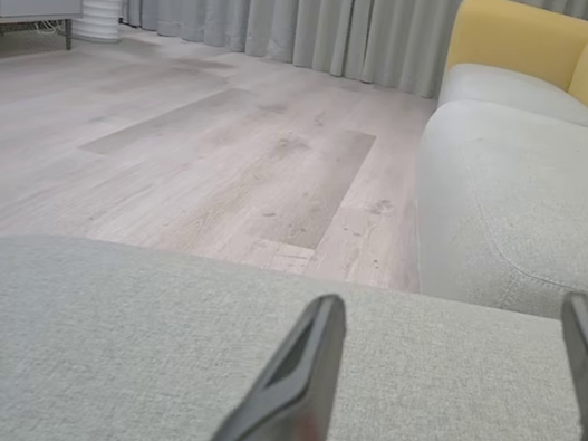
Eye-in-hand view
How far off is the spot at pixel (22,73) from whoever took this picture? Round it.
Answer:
roughly 2.4 m
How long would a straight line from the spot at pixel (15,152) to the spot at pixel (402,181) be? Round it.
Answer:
roughly 1.1 m
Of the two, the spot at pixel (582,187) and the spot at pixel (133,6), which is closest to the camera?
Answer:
the spot at pixel (582,187)
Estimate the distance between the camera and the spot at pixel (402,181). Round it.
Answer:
roughly 1.9 m
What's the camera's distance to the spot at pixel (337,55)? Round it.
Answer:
roughly 3.6 m
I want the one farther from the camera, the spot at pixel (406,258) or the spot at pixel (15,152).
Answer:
the spot at pixel (15,152)
